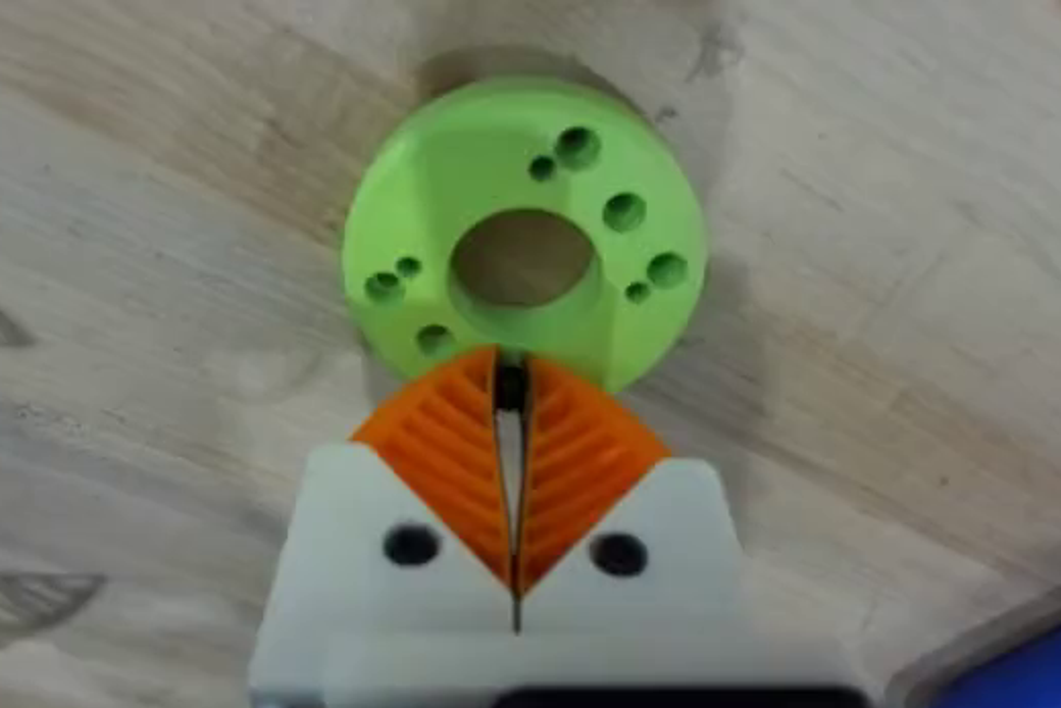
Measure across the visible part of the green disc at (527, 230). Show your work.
Physical size: about 9.1 cm
Opposite edges: (347, 218), (704, 243)
Size in the image = sqrt((704 - 347)^2 + (243 - 218)^2) = 358 px
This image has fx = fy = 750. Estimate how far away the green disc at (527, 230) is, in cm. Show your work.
Distance = focal length * physical size / size in the image = 750 * 9.1 / 358 = 19.1 cm
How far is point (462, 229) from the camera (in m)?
0.183
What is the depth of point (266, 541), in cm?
25.6
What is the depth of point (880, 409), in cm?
23.3
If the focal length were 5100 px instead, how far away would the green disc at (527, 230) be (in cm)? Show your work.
Distance = focal length * physical size / size in the image = 5100 * 9.1 / 358 = 129.6 cm
